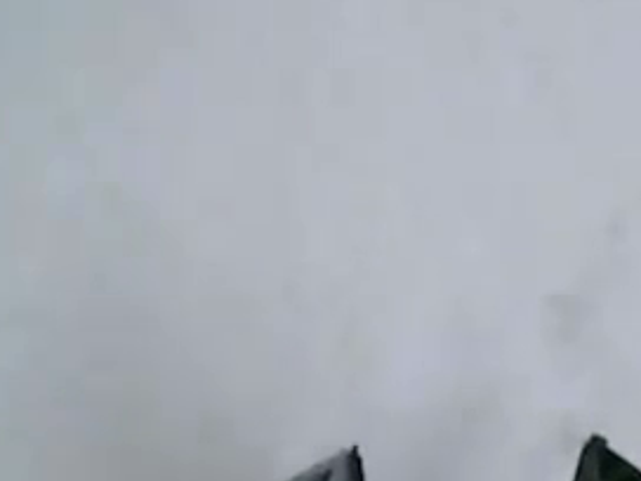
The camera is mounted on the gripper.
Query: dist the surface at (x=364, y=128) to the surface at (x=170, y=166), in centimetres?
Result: Around 4.5 centimetres, point to point.
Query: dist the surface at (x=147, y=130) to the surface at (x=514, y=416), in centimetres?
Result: Around 11.2 centimetres, point to point.
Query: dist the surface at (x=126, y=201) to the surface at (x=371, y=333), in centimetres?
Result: Around 7.0 centimetres, point to point.
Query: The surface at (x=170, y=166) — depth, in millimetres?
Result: 237 millimetres.
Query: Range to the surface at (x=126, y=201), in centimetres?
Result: 23.6 centimetres or so.
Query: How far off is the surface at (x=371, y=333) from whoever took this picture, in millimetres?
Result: 196 millimetres.
